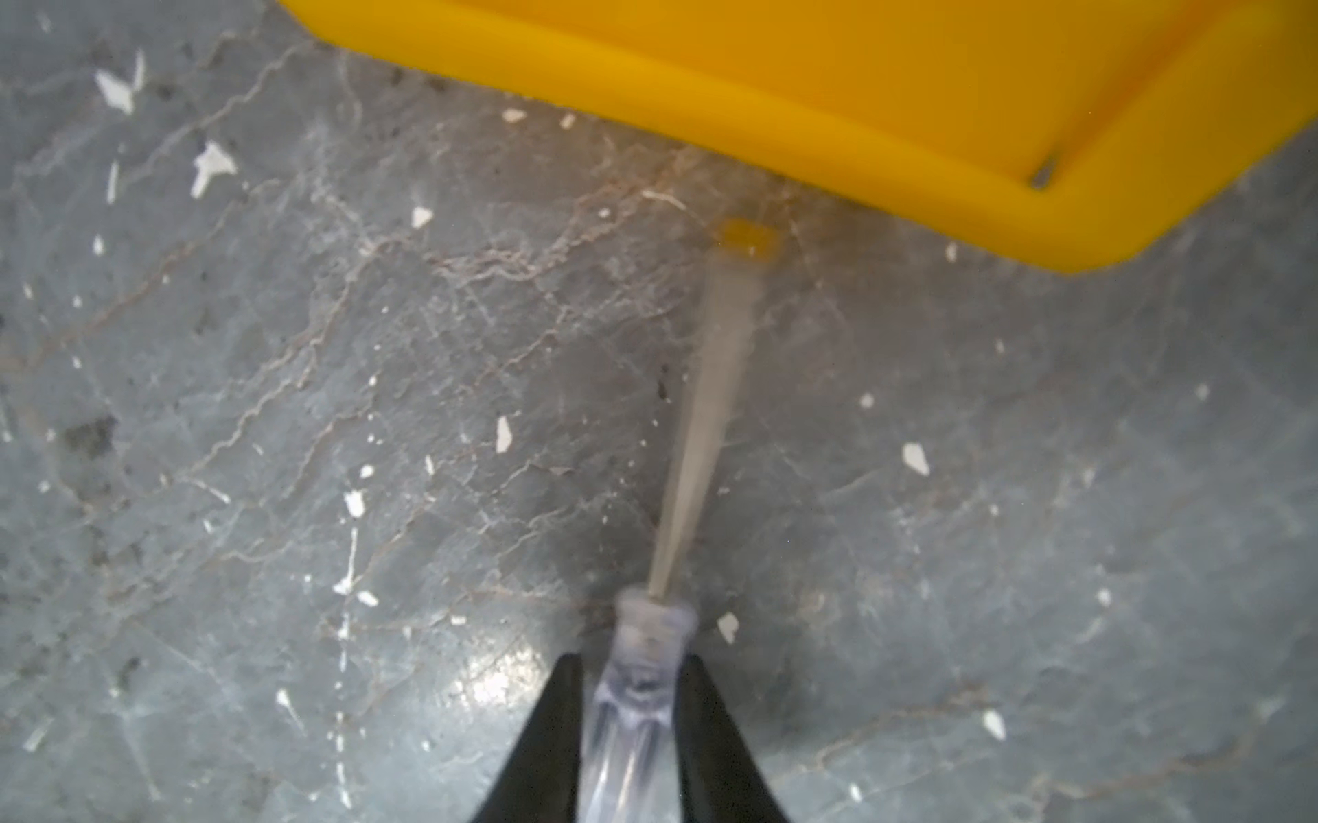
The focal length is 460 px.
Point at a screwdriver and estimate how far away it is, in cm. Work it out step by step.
Position in the image: (677, 520)
Opposite edges: (650, 596), (752, 221)
Apparent size = √((752 - 650)² + (596 - 221)²) = 389 px
Actual size ≈ 7.4 cm
Depth = focal length · actual size / apparent size = 460 · 7.4 / 389 = 8.8 cm
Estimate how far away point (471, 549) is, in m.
0.10
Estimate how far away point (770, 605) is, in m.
0.10
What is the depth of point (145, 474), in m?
0.10
